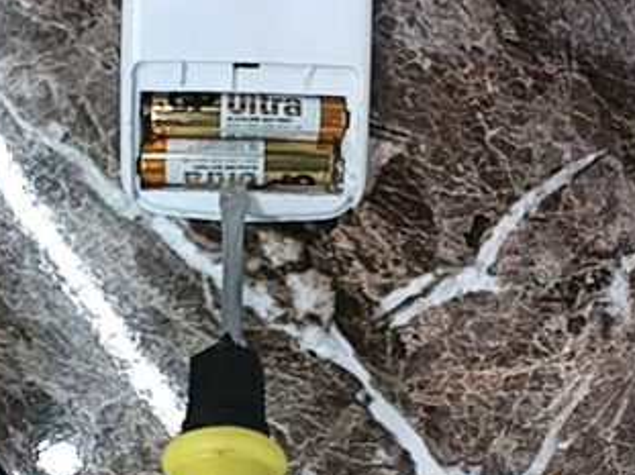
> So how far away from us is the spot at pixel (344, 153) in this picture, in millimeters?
Roughly 151 mm.
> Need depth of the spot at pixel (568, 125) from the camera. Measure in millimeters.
Roughly 171 mm.
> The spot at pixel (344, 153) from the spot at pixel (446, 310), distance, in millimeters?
Roughly 51 mm.
